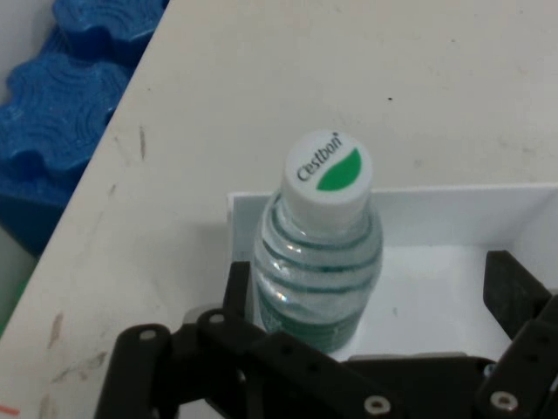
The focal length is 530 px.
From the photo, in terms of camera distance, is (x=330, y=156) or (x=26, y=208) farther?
(x=26, y=208)

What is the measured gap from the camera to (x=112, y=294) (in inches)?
14.03

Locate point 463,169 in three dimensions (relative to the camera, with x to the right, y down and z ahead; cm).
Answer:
(14.2, -3.0, 40.8)

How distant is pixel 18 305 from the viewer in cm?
35.2

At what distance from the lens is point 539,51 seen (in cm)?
47.2

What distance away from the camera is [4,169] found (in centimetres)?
47.3

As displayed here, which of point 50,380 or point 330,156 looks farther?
point 50,380

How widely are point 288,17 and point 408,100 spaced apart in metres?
0.14

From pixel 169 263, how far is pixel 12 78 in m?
0.26

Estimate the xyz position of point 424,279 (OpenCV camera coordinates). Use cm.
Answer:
(9.8, 4.8, 35.9)

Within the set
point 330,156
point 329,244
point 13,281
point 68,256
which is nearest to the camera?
point 330,156

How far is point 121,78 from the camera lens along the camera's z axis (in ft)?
1.61

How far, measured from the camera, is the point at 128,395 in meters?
0.11

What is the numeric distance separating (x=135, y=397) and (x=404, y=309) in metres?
0.27

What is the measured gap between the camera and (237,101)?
443 millimetres

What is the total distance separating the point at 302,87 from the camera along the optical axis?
0.45m

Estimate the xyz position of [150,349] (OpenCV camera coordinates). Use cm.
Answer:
(-3.0, 3.3, 12.4)

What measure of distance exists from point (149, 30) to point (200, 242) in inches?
10.21

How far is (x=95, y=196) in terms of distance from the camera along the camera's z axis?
39.5 cm

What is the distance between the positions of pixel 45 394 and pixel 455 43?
42.6 centimetres

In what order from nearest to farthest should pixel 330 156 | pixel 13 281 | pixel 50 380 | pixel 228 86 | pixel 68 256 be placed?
pixel 330 156 < pixel 50 380 < pixel 68 256 < pixel 228 86 < pixel 13 281

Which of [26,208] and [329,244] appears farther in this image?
[26,208]

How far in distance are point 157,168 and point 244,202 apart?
0.13 metres
